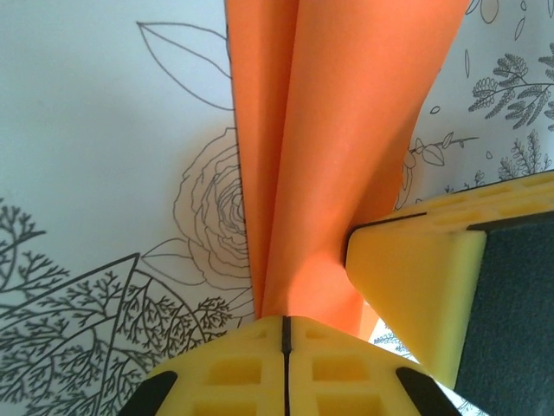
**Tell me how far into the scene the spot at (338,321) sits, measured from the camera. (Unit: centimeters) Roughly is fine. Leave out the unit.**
10

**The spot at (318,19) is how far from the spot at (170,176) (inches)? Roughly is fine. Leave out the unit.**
2

